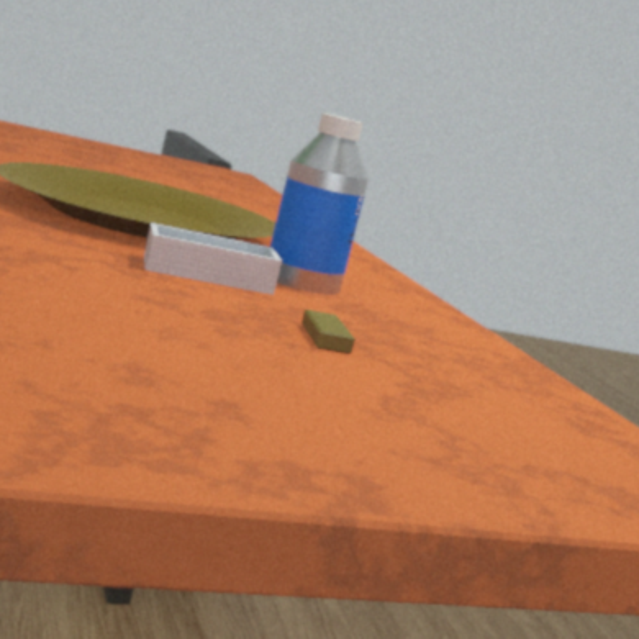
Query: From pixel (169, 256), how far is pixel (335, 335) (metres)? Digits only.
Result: 0.147
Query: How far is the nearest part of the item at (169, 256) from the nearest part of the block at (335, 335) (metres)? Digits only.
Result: 0.070
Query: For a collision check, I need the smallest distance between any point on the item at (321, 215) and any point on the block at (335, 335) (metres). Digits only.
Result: 0.102
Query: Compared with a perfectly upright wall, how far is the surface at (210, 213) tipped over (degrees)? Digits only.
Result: 72
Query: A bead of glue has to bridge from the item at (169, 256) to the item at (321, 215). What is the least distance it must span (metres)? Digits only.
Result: 0.007
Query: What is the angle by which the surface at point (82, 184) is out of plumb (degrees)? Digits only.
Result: 72
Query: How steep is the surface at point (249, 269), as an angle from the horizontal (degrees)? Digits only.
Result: 90
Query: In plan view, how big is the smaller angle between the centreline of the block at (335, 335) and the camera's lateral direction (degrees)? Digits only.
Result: 79
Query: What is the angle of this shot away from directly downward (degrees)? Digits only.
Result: 77
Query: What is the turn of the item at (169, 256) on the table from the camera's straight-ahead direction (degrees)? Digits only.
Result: 75
